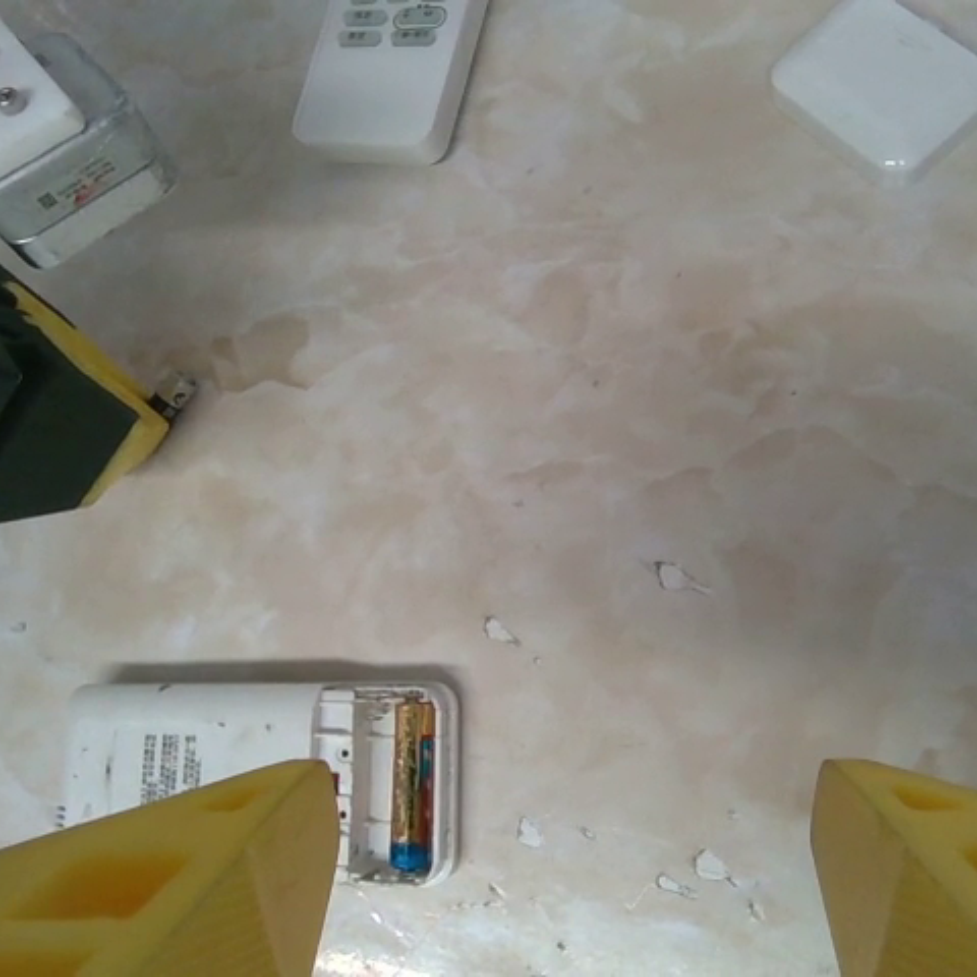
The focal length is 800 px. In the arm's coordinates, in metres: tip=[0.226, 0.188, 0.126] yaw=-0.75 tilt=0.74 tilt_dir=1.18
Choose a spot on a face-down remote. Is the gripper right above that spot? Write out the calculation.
Face-down remote: at (184, 764)
Going straight down, the gripper lands at: (716, 739)
Error right in the picture ≈ -0.147 m
Error up in the picture ≈ -0.008 m
Picture right, in the arm's axes = (cos(yaw), sin(yaw)) = (cos(-0.75), sin(-0.75)) = (0.732, -0.682)
Picture up, in the arm's axes = (-sin(yaw), cos(yaw)) = (0.682, 0.732)
Move = error right × picture right + error up × picture up = -0.147 × (0.732, -0.682) + (-0.008) × (0.682, 0.732) = (-0.113, 0.094) m
Target = tip + move = (0.226, 0.188) + (-0.113, 0.094) = (0.113, 0.282) m
Length of the move = √((-0.113)² + 0.094²) = 0.147 m
Lined up (within 0.02 m)? 0.147 ≥ 0.02, so no
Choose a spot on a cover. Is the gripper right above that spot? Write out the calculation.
Cover: at (886, 82)
Going straight down, the gripper lands at: (716, 739)
Error right in the picture ≈ 0.056 m
Error up in the picture ≈ 0.171 m
Picture right, in the arm's axes = (cos(yaw), sin(yaw)) = (cos(-0.75), sin(-0.75)) = (0.732, -0.682)
Picture up, in the arm's axes = (-sin(yaw), cos(yaw)) = (0.682, 0.732)
Move = error right × picture right + error up × picture up = 0.056 × (0.732, -0.682) + 0.171 × (0.682, 0.732) = (0.158, 0.087) m
Target = tip + move = (0.226, 0.188) + (0.158, 0.087) = (0.384, 0.275) m
Length of the move = √(0.158² + 0.087²) = 0.180 m
Lined up (within 0.02 m)? 0.180 ≥ 0.02, so no
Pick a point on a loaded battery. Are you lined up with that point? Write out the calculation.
Loaded battery: at (412, 805)
Going straight down, the gripper lands at: (716, 739)
Error right in the picture ≈ -0.078 m
Error up in the picture ≈ -0.017 m
Picture right, in the arm's axes = (cos(yaw), sin(yaw)) = (cos(-0.75), sin(-0.75)) = (0.732, -0.682)
Picture up, in the arm's axes = (-sin(yaw), cos(yaw)) = (0.682, 0.732)
Move = error right × picture right + error up × picture up = -0.078 × (0.732, -0.682) + (-0.017) × (0.682, 0.732) = (-0.069, 0.041) m
Target = tip + move = (0.226, 0.188) + (-0.069, 0.041) = (0.157, 0.229) m
Length of the move = √((-0.069)² + 0.041²) = 0.080 m
Lined up (within 0.02 m)? 0.080 ≥ 0.02, so no
